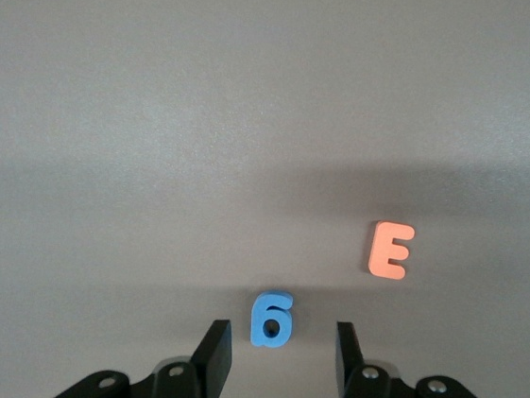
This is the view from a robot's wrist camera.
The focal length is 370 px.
Can you estimate how wide the small blue letter at column 271, row 318 actually is? Roughly is fine. To grasp the small blue letter at column 271, row 318, the gripper must open about 1 in.
